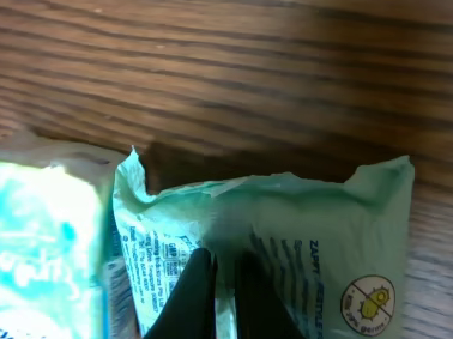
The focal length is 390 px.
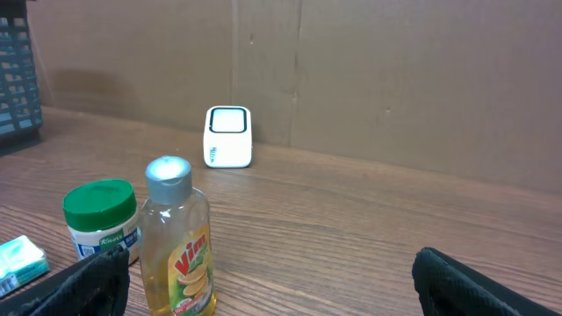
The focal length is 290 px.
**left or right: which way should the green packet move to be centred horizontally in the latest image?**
right

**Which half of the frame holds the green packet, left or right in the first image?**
right

